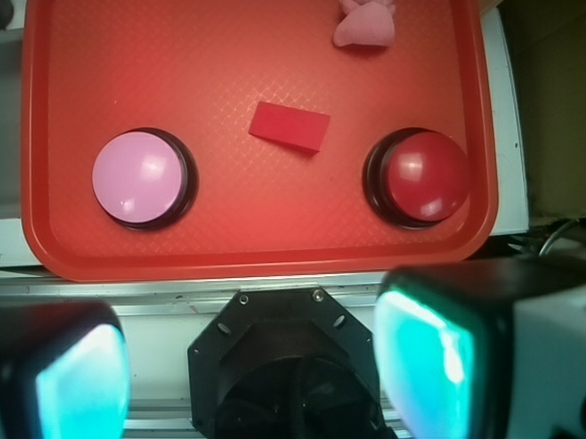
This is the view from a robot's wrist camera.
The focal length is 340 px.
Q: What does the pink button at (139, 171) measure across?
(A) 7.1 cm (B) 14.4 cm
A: (A) 7.1 cm
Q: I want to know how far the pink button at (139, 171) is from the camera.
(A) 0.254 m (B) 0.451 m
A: (A) 0.254 m
